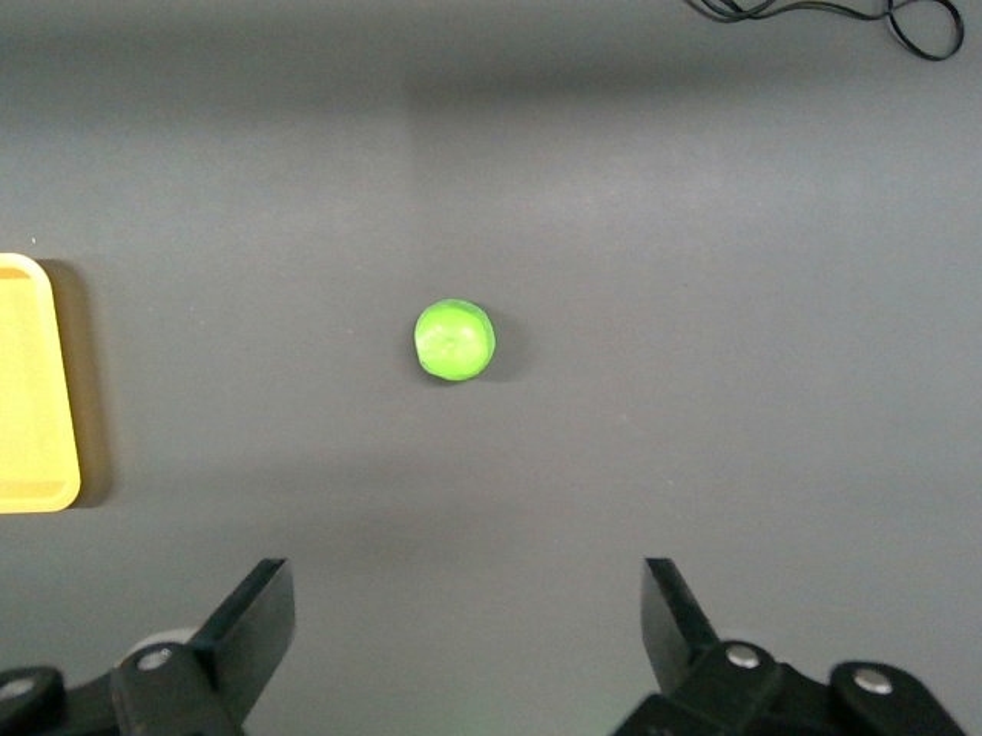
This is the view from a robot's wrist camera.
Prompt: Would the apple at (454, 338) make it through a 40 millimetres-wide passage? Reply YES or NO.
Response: NO.

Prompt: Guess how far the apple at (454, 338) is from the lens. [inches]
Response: 21.0 inches.

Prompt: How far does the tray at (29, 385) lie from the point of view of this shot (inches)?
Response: 24.3 inches.

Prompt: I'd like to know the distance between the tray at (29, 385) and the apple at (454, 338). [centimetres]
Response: 46.2 centimetres.

